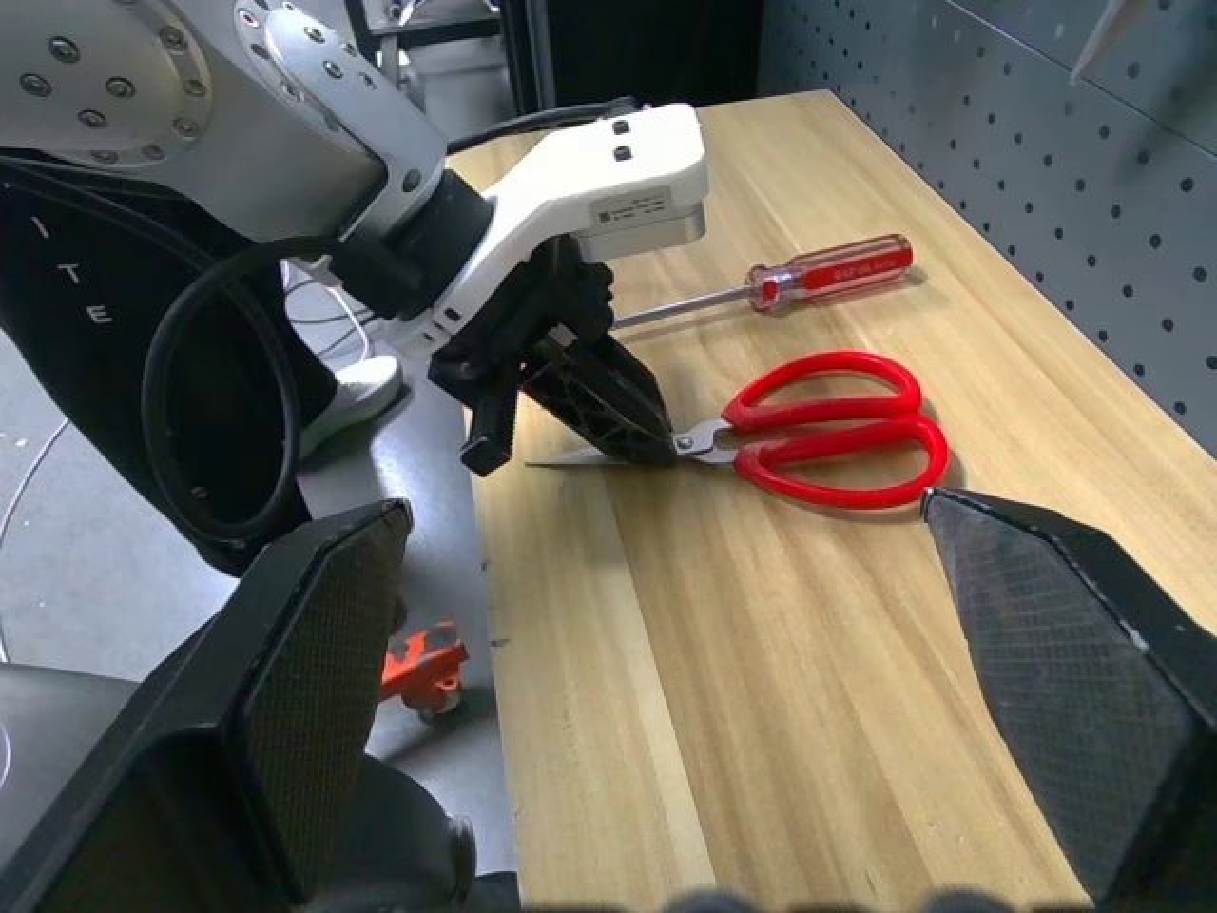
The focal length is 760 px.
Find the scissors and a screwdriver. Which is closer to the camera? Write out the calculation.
Scissors: pixel (902, 423), depth ≈ 28.8 cm
Screwdriver: pixel (860, 265), depth ≈ 35.7 cm
Comparison: 28.8 < 35.7
Closer: scissors
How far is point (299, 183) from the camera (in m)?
0.210
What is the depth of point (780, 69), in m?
0.591
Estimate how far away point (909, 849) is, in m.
0.203
